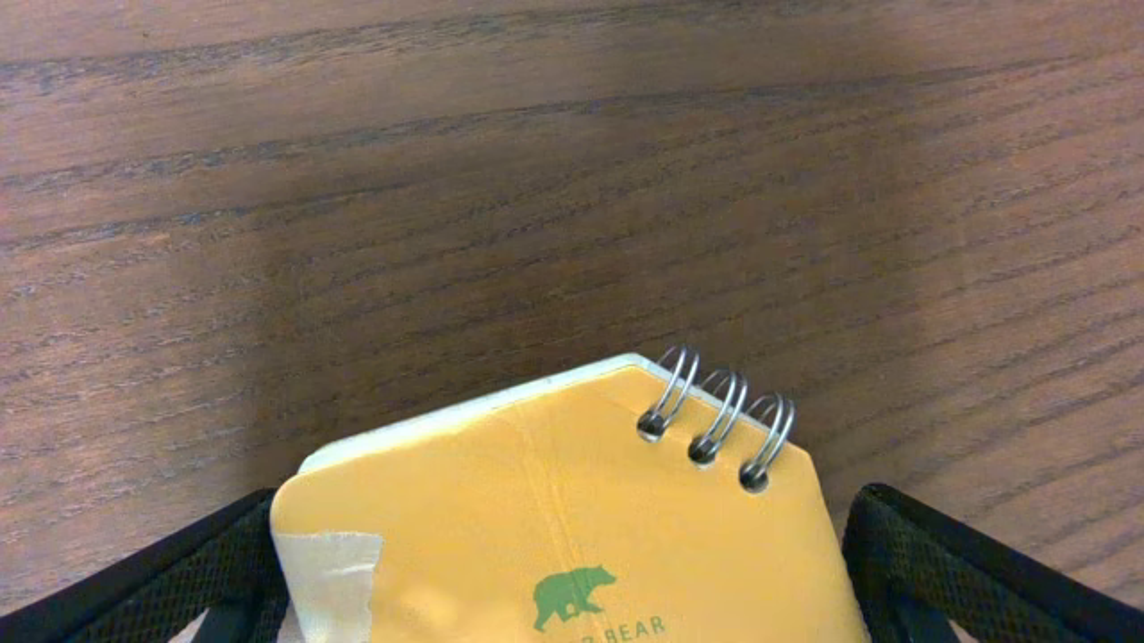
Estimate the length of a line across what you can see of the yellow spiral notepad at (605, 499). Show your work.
Physical span ≈ 7.6 cm
Edges: (276, 499), (821, 499)
Span in the image = 821 − 276 = 545 px
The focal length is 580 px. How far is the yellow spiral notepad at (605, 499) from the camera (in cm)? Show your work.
Depth = focal length × physical span ÷ span in the image = 580 × 7.6 ÷ 545 = 8.1 cm
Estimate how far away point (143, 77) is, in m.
0.097
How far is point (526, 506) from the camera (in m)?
0.080
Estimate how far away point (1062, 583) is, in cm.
6.1
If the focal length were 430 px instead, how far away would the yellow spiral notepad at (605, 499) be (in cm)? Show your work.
Depth = focal length × physical span ÷ span in the image = 430 × 7.6 ÷ 545 = 6.0 cm
